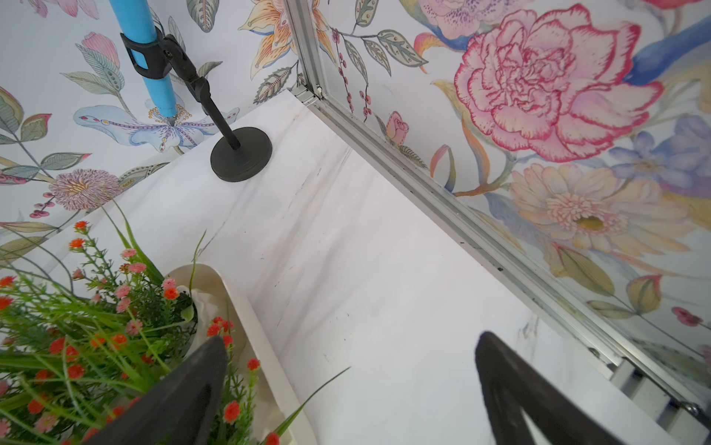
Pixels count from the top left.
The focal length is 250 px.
[request] Is the black round-based stand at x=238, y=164 right of the gripper or left of it?
[reply] Left
[request] Give the lateral move that would center the gripper on the orange-bloomed potted gypsophila.
[reply] Left by 176 mm
[request] Can you tell how far the black round-based stand is from the camera?
[reply] 428 mm
[request] Forward distance along the gripper's axis, fingertips to the orange-bloomed potted gypsophila?
[reply] 46 mm
